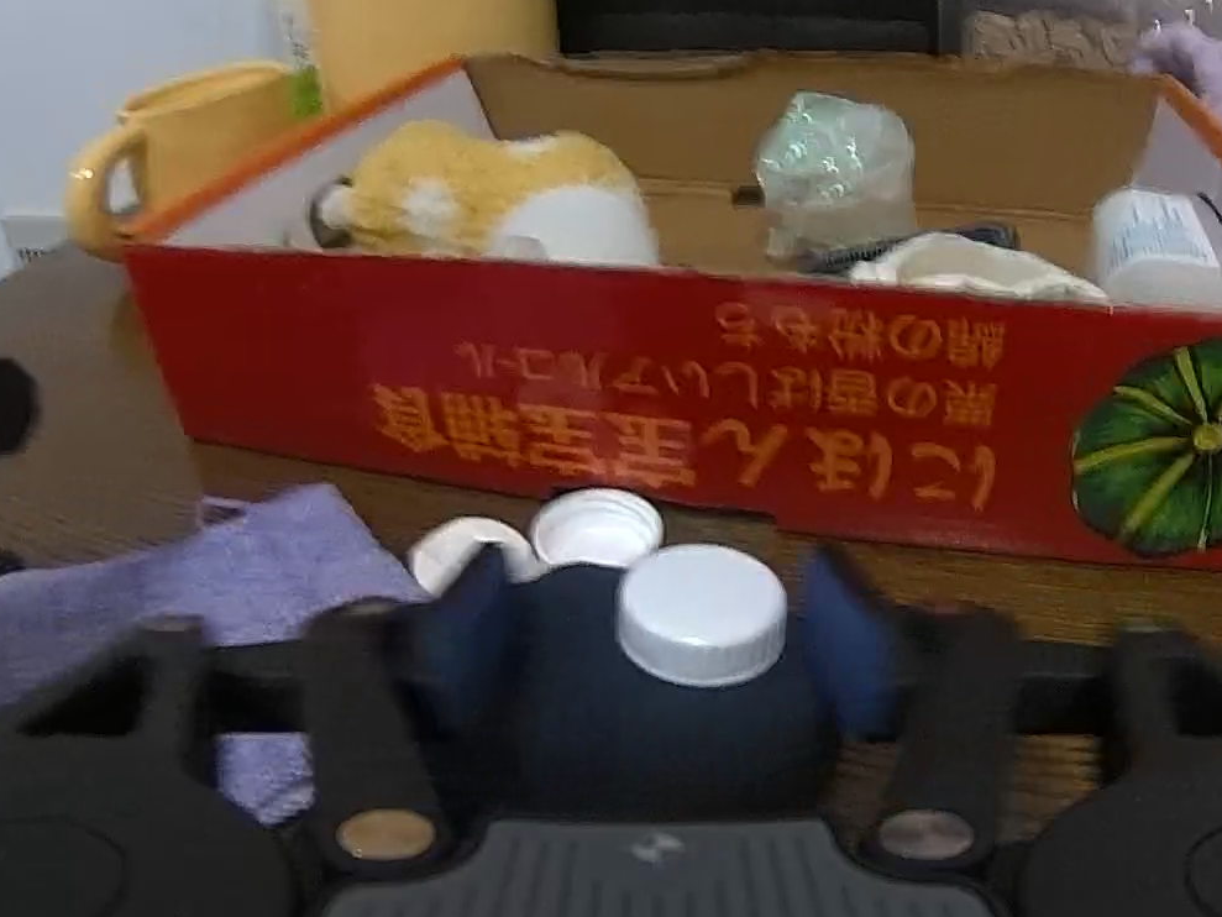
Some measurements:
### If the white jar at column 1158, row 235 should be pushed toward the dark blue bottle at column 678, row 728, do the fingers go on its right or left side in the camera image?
right

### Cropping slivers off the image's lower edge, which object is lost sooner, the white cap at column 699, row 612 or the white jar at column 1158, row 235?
the white cap

